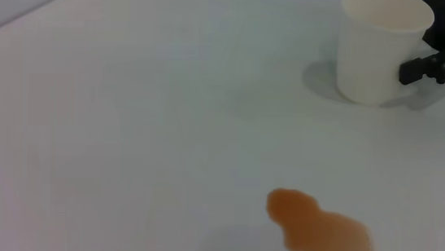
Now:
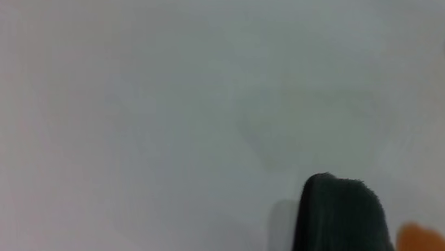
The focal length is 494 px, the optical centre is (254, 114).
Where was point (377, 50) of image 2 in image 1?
[254, 77]
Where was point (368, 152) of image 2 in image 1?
[250, 145]
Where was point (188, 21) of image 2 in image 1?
[94, 73]
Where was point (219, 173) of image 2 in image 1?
[123, 173]
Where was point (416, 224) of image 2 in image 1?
[289, 189]
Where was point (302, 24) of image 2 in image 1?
[192, 66]
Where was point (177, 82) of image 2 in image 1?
[86, 115]
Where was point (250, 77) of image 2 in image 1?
[149, 105]
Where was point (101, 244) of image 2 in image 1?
[19, 234]
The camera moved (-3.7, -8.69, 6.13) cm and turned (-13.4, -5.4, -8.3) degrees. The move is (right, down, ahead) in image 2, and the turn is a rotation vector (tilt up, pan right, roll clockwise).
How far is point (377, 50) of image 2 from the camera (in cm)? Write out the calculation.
In image 1: (254, 77)
Lens distortion: small
Corrected for the turn = (254, 77) rotated by (13.4, 5.4, 8.3) degrees = (316, -40)
Disparity in y = -40 − 50 = -90 px
Pixels from centre = -40 − 114 = -154 px
Depth = (focal length × move down − pixels from centre × move ahead) / disparity = (494 × (-8.69) − (-154) × 6.13) / (-90) = (-4292.86 − (-944.02)) / (-90) = -3348.84 / (-90) = 37.2 cm
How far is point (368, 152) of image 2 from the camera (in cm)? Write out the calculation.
In image 1: (250, 145)
Lens distortion: small
Corrected for the turn = (250, 145) rotated by (13.4, 5.4, 8.3) degrees = (301, 31)
Disparity in y = 31 − 152 = -121 px
Pixels from centre = 31 − 114 = -83 px
Depth = (focal length × move down − pixels from centre × move ahead) / disparity = (494 × (-8.69) − (-83) × 6.13) / (-121) = (-4292.86 − (-508.79)) / (-121) = -3784.07 / (-121) = 31.3 cm
